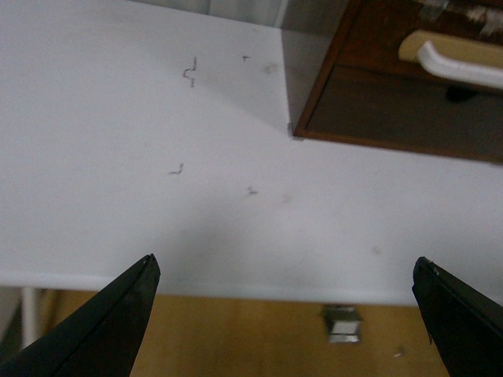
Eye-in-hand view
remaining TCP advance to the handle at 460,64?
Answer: roughly 0.235 m
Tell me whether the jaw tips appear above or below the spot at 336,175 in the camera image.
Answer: below
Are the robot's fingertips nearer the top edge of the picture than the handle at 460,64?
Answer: no
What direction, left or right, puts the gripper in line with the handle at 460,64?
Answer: right
